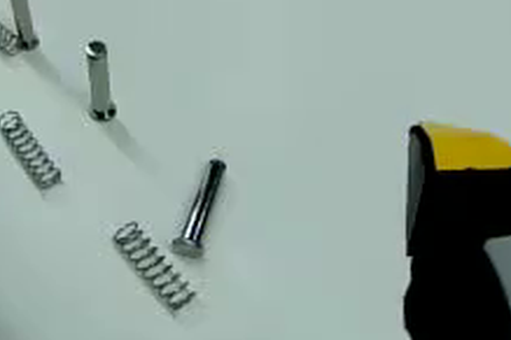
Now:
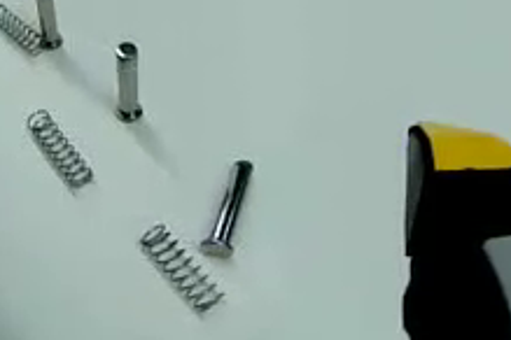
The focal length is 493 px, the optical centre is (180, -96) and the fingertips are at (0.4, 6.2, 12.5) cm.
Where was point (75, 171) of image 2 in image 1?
[44, 171]
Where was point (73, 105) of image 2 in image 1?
[46, 106]
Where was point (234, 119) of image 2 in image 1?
[210, 117]
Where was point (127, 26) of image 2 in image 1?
[100, 27]
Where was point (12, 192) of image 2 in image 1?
out of view
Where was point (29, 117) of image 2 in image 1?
out of view
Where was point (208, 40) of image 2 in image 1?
[184, 39]
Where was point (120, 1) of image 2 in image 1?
[99, 0]
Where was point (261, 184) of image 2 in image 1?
[233, 183]
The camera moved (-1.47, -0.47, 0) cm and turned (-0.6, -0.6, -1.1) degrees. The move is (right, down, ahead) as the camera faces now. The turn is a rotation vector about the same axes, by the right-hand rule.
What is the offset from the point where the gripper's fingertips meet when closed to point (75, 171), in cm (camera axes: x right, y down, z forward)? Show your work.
In image 1: (44, 171)
Lens distortion: too large to triangulate
Depth: about 24.2 cm
Right of the camera: about -5.9 cm
Down from the camera: about 15.0 cm
From the fingertips = (right, down, depth) - fingertips = (-5.9, 15.0, 24.2) - (0.4, 6.2, 12.5) = (-6.3, 8.8, 11.7) cm
Between the fingers? no
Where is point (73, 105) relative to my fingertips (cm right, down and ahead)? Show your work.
In image 1: (46, 106)
Lens distortion: too large to triangulate
Depth: about 28.7 cm
Right of the camera: about -6.8 cm
Down from the camera: about 12.8 cm
From the fingertips = (right, down, depth) - fingertips = (-6.8, 12.8, 28.7) - (0.4, 6.2, 12.5) = (-7.2, 6.6, 16.2) cm
Between the fingers? no
